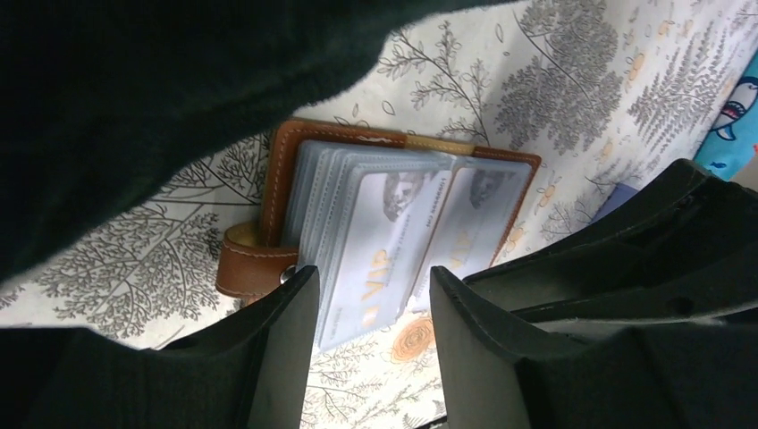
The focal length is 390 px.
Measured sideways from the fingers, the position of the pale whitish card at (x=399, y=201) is 0.010 meters right.
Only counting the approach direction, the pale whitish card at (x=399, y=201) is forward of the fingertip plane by 0.025 meters.
